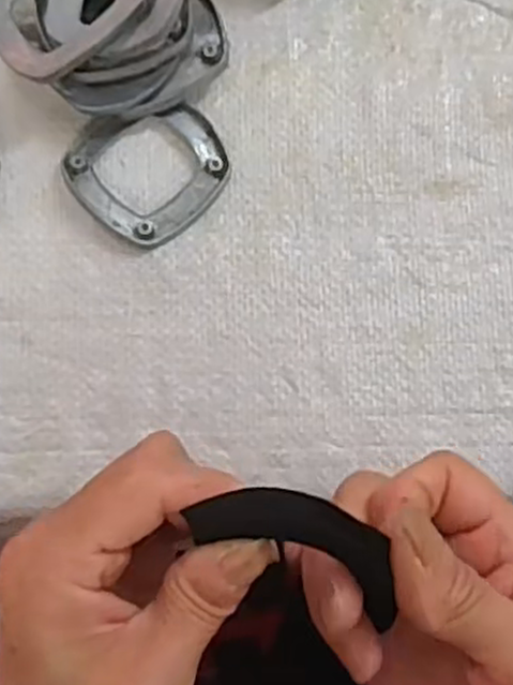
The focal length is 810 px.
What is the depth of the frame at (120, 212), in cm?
33.1
